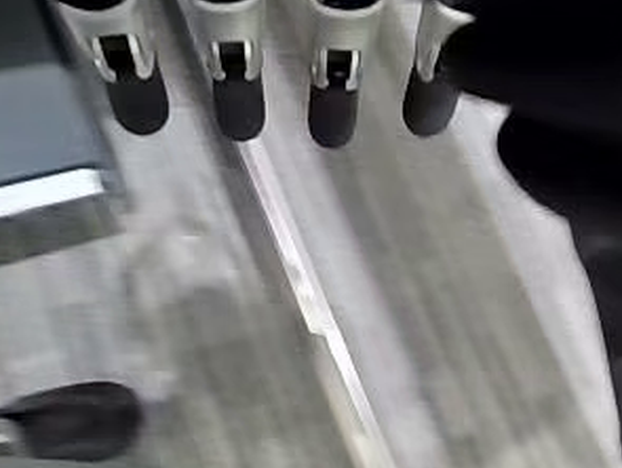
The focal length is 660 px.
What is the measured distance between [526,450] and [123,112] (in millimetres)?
591

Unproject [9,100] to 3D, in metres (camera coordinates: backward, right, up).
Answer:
(-0.456, -0.201, 0.090)

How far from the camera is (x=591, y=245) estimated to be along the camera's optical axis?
0.078 metres

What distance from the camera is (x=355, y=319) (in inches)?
24.86

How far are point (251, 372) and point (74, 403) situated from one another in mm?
148

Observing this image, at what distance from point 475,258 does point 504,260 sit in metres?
0.035

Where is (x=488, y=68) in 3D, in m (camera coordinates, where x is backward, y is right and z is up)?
(-0.073, 0.020, 0.018)

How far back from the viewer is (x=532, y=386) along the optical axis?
665 mm

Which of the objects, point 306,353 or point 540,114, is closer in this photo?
point 540,114

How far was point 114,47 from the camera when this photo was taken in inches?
6.15

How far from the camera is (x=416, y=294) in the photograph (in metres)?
0.657

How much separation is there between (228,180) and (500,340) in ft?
1.047

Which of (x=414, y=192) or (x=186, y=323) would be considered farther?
(x=414, y=192)

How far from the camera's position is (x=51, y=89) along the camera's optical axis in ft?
1.527

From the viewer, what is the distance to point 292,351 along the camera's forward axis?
0.607 meters

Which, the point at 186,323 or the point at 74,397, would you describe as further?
the point at 186,323

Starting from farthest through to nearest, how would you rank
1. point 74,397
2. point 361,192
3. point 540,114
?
point 361,192, point 74,397, point 540,114

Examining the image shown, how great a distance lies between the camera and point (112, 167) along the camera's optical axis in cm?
46.6

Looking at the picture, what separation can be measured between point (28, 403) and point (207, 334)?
14.9cm

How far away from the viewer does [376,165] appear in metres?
0.684

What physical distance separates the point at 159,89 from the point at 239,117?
0.033 metres

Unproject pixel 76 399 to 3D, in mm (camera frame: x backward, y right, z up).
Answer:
(-524, -181, -129)

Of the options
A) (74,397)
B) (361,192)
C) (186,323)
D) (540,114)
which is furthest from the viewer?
(361,192)
